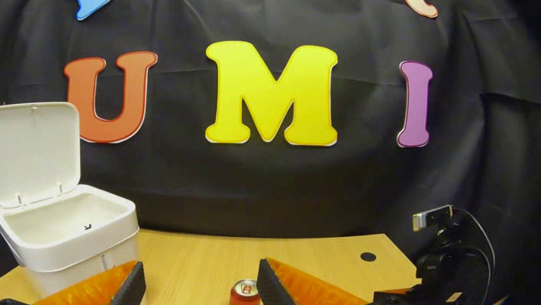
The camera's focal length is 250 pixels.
What's the depth of the surface at (x=94, y=120) in this frame? (Unit: inches)
=> 21.6 in.
For the red pop can located at (x=243, y=300) and the surface at (x=354, y=174), which is farther from the camera?
=> The surface at (x=354, y=174).
Need to know the nearer one: the white desktop bin located at (x=68, y=241) or the surface at (x=220, y=33).
=> The white desktop bin located at (x=68, y=241).
Hey, which is nearer the camera, the surface at (x=224, y=101) or the surface at (x=193, y=274)?
=> The surface at (x=193, y=274).
How far off is the surface at (x=331, y=26) from whoever took this picture? (Unit: inches)
=> 23.3 in.
Does the gap between the lens and the surface at (x=217, y=95) exceed 10 in? Answer yes or no.
=> Yes.
